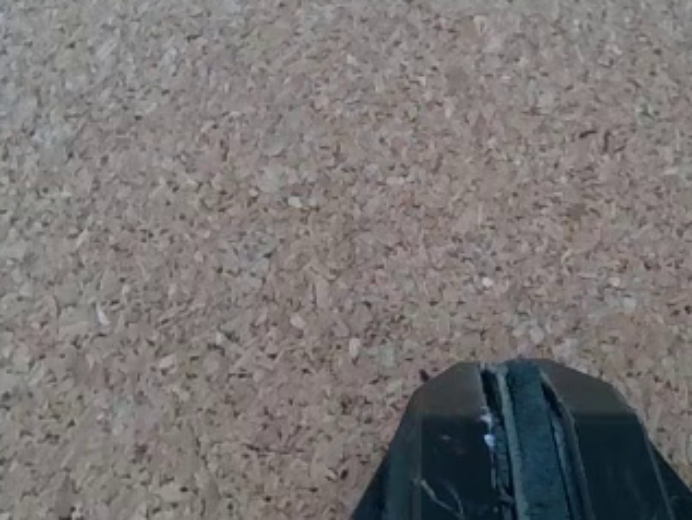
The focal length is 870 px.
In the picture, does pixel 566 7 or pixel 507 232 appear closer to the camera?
pixel 507 232

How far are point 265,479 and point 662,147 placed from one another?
0.075 metres

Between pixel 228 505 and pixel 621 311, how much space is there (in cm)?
5.6

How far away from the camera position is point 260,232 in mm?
124

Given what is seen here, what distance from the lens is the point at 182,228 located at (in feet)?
0.412

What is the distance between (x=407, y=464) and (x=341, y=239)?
53 millimetres

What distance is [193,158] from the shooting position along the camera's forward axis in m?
0.133

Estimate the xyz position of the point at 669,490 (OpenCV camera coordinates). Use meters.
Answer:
(0.028, 0.020, 0.070)

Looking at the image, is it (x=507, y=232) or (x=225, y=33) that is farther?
(x=225, y=33)

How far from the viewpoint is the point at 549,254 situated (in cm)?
11.7

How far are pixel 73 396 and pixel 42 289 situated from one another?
0.018 metres

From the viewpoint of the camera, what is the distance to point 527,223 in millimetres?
121

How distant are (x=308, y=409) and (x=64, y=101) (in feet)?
0.221

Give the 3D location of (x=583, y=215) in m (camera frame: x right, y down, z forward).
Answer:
(0.034, -0.006, 0.121)

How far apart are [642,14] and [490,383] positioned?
83 mm

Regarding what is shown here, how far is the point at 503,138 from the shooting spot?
13.0 cm

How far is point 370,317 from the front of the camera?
0.376 feet

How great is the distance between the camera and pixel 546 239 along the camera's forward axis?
0.390 feet

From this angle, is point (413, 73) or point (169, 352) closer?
point (169, 352)

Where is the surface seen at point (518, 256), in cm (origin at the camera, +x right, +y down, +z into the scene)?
(2.4, 0.0, 11.8)

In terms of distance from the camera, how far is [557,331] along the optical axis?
4.36 inches
